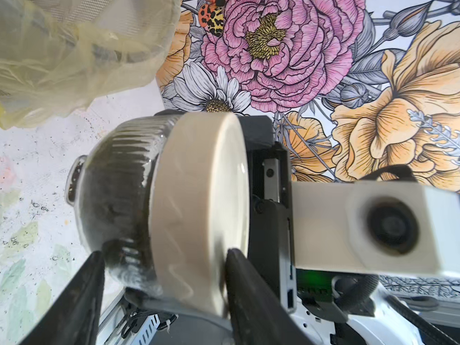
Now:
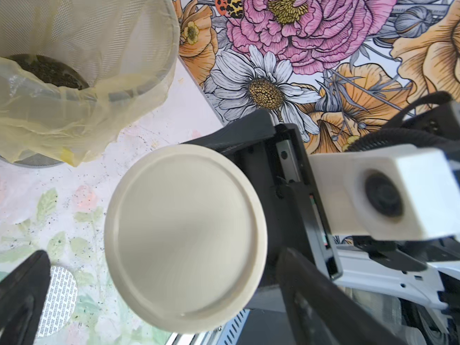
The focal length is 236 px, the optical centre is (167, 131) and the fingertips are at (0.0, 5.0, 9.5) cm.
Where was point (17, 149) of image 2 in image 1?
out of view
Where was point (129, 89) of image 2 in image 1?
[118, 51]
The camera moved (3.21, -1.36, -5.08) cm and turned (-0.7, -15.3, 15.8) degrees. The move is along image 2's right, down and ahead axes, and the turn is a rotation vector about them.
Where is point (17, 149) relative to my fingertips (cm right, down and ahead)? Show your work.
Match in image 1: out of view, so can't triangulate
Depth by eye: about 22.7 cm
Right of the camera = (x - centre x) * depth / focal length = (17 - 167) * 22.7 / 236 = -14.4 cm
Down from the camera = (y - centre y) * depth / focal length = (149 - 131) * 22.7 / 236 = 1.7 cm
Offset = (right, down, depth) - fingertips = (-14.4, 1.7, 22.7) - (0.0, 5.0, 9.5) = (-14.4, -3.3, 13.2) cm
Between the fingers? no
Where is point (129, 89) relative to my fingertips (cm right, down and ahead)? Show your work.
Match in image 1: (118, 51)
Lens distortion: small
Without the rotation = (118, 51) rotated by (0.7, 15.3, -15.8) degrees = (161, 58)
Disparity in x = 161 - 129 = 32 px
Pixels from centre = 161 - 167 = -6 px
Depth = (focal length * move right - pixels from centre * move ahead) / disparity = (236 * 3.21 - (-6) * (-5.08)) / 32 = (757.56 - 30.48) / 32 = 727.08 / 32 = 22.7 cm
Right of the camera: about -3.7 cm
Down from the camera: about -3.7 cm
Offset = (right, down, depth) - fingertips = (-3.7, -3.7, 22.7) - (0.0, 5.0, 9.5) = (-3.7, -8.7, 13.2) cm
Between the fingers? no
